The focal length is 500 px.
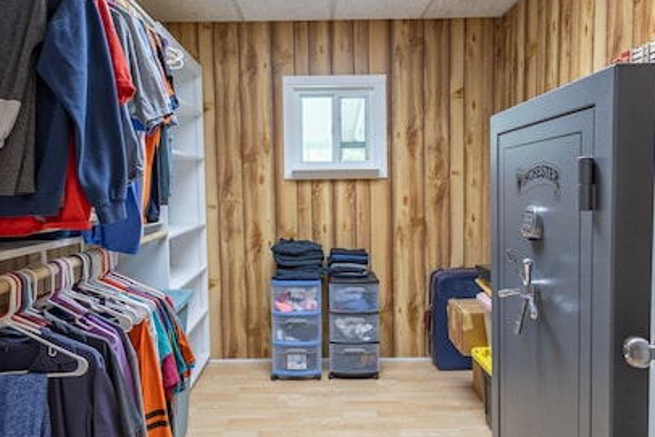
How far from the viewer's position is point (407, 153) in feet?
11.3

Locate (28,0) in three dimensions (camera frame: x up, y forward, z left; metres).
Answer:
(0.52, 1.16, 0.71)

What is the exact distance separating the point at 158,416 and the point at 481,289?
7.00 feet

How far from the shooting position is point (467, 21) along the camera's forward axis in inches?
133

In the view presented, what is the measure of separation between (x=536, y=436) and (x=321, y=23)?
2.80 metres

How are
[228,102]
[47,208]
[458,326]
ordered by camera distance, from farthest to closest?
[228,102], [458,326], [47,208]

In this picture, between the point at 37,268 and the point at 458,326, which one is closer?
the point at 37,268

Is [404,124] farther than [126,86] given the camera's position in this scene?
Yes

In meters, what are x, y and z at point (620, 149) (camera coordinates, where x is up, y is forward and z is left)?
(0.14, 0.99, -0.57)

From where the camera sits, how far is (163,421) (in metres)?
1.68

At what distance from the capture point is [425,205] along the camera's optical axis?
3.49m

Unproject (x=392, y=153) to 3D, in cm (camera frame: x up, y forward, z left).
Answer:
(44, 344, -45)

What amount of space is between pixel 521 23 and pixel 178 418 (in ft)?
9.56

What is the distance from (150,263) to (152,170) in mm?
867

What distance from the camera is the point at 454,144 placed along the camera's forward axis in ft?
11.3

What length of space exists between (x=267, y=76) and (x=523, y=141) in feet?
7.52

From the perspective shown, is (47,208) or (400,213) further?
(400,213)

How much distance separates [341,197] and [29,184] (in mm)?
2442

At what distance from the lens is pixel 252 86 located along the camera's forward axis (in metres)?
3.39

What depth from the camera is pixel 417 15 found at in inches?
128

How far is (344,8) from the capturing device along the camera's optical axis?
10.2 ft

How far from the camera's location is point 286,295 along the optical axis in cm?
326

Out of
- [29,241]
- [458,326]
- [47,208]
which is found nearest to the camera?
[47,208]
